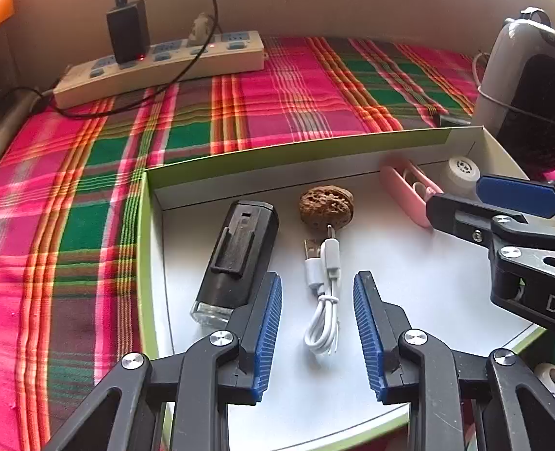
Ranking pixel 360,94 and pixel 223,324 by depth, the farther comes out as pixel 360,94.
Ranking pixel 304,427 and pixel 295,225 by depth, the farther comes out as pixel 295,225.
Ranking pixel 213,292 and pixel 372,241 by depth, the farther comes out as pixel 372,241.
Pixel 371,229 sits 171 mm from the camera.
